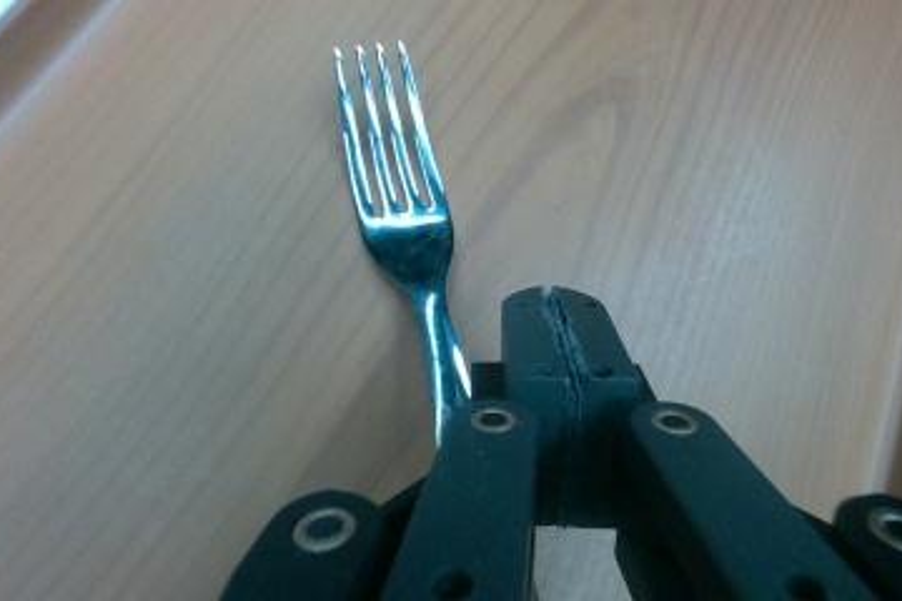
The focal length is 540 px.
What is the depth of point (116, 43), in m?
0.145
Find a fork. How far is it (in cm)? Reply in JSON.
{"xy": [402, 219], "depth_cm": 14.5}
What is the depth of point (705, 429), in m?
0.069
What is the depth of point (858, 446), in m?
0.154
